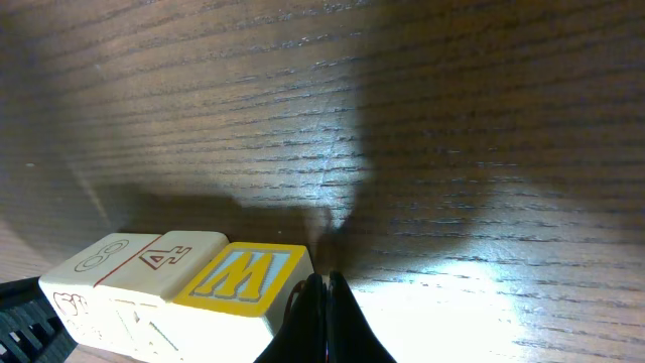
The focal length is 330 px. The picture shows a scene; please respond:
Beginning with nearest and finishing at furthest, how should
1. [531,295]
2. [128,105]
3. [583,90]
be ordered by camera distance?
[583,90]
[531,295]
[128,105]

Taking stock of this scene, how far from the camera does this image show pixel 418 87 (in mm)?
73

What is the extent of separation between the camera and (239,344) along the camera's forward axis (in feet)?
0.278

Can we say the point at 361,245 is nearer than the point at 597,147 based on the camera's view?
No

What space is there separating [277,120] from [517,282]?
0.075 m

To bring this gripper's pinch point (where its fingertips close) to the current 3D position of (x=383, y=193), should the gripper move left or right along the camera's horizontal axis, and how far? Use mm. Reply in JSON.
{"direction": "right", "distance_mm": 17}

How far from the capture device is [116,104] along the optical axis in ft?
0.354

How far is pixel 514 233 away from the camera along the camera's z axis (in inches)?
3.07

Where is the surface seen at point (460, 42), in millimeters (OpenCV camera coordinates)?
(29, -28, 66)

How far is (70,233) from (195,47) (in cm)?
11.9

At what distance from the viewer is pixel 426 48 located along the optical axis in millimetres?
69

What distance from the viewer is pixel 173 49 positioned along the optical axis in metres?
0.092

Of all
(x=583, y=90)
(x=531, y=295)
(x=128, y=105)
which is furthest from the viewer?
(x=128, y=105)

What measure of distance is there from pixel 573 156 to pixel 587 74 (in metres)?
0.016

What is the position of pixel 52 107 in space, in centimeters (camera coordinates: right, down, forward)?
(-9.9, -2.7, 12.0)

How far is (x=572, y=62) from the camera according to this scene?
0.061 meters

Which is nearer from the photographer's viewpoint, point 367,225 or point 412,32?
point 412,32

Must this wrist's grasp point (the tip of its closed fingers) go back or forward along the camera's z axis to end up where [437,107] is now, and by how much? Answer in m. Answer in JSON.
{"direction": "back", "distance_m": 0.022}

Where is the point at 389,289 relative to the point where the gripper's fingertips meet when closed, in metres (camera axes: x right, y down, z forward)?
(0.021, -0.002, 0.003)

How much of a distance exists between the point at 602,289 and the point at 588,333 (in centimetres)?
1.4

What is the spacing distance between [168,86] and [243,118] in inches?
1.03

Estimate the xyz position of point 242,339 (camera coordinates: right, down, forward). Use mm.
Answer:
(-20, 41, 83)

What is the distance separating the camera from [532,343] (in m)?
0.088

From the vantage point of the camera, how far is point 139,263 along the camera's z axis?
103mm

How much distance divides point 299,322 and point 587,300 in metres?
0.070

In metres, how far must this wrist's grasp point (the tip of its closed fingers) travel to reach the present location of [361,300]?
0.016
